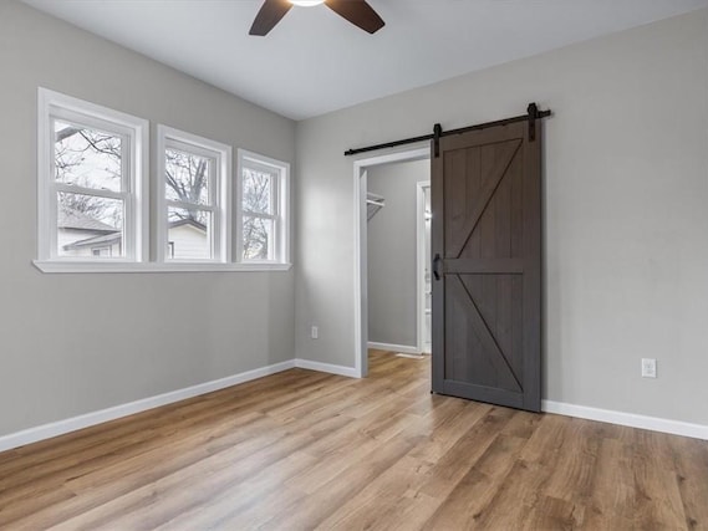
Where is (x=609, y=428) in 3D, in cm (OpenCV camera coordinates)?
(174, 111, 282)

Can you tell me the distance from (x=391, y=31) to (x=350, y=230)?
75.1 inches

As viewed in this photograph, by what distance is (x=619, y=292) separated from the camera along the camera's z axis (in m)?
2.91

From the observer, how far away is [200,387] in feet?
11.8

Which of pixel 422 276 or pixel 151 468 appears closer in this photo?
pixel 151 468

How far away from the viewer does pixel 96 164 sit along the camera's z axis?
9.87 ft

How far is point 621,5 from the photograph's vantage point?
2.63m

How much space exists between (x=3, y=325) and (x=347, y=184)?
2995 millimetres

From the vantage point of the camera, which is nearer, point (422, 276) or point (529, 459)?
point (529, 459)

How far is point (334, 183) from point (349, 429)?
256cm

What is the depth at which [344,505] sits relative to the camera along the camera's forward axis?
1.91 metres

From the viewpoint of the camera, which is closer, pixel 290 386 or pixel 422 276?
pixel 290 386

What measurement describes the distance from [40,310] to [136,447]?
42.1 inches

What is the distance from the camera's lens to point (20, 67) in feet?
8.41

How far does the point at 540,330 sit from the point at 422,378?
4.56 ft

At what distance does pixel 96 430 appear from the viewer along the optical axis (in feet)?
9.12

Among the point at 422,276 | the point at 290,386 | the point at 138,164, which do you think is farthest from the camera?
the point at 422,276

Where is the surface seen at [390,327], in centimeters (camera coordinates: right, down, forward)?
(48, 83, 549)

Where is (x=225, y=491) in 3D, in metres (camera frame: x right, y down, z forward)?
(-0.63, 1.12, 2.03)

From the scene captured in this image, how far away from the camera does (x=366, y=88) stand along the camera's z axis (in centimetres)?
387

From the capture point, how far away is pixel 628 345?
287 centimetres

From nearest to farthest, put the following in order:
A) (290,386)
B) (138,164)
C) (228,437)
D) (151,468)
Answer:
(151,468) < (228,437) < (138,164) < (290,386)

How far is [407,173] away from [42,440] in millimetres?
4484
